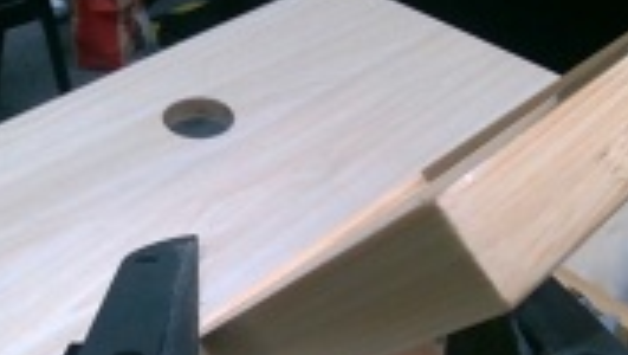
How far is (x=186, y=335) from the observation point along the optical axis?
89mm

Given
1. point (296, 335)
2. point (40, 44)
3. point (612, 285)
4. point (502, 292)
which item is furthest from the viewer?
point (40, 44)

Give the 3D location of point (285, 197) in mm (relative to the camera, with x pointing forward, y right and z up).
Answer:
(483, -18, -13)

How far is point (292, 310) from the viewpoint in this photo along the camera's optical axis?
9.1 centimetres

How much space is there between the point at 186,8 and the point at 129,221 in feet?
4.885

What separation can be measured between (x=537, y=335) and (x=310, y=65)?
0.536m

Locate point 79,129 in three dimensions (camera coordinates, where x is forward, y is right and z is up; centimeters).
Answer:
(51.8, -15.9, 3.2)

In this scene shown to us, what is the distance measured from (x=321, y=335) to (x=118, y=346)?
2.5 centimetres

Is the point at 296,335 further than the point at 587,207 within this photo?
Yes

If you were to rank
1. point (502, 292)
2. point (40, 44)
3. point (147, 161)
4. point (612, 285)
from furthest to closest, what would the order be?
point (40, 44) > point (147, 161) > point (612, 285) > point (502, 292)

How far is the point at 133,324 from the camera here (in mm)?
80

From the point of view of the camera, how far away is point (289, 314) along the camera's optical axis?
0.092 m

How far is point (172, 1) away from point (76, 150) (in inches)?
57.55

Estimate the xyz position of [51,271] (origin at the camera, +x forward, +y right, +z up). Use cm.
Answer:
(41.5, -14.6, -5.2)

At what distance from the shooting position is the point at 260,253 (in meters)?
0.441

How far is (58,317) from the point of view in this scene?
1.279 ft

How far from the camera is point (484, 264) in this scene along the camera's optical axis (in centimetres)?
6.6

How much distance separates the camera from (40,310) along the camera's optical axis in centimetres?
39.2

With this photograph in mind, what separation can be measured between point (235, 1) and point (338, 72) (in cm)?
124.4

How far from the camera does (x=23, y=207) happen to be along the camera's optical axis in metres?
0.452

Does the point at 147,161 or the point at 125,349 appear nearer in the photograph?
the point at 125,349

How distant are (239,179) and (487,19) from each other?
1054 mm

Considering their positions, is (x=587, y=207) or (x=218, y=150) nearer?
(x=587, y=207)
